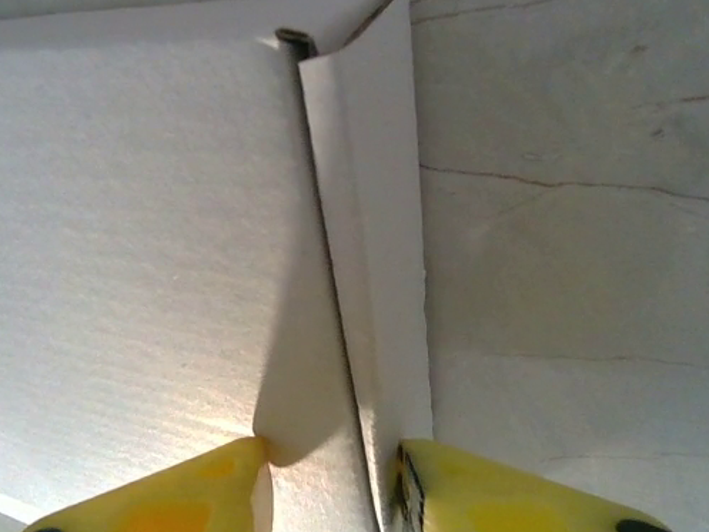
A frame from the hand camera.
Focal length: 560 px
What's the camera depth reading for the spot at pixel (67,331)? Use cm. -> 10.7 centimetres
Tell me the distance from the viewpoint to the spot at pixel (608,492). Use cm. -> 11.3 centimetres
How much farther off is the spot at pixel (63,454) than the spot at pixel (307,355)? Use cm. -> 5.8 centimetres
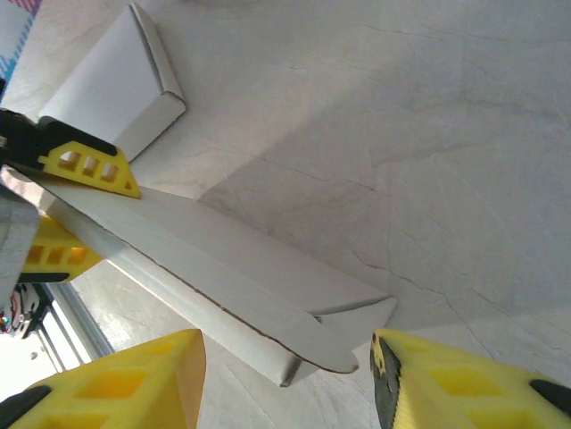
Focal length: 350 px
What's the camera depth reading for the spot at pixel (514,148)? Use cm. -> 20.7 centimetres
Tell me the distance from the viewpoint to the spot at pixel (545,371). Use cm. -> 18.8 centimetres
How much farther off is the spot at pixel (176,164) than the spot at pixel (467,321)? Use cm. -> 14.2 centimetres
